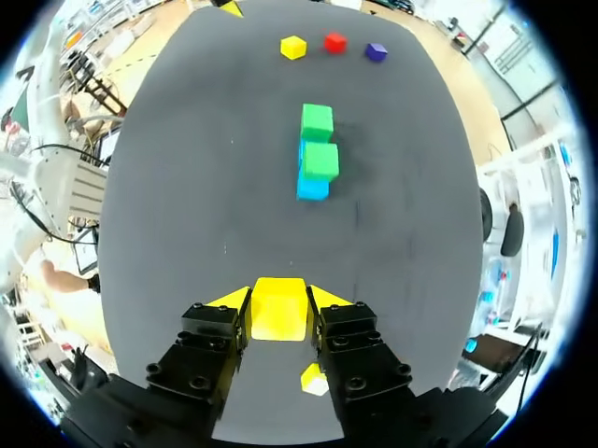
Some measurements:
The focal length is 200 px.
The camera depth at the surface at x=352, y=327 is 7 cm.
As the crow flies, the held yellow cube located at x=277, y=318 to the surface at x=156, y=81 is 42 cm.
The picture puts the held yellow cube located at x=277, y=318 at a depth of 9 cm.
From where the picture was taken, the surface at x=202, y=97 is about 24 cm away.
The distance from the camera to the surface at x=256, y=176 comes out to 23 cm.
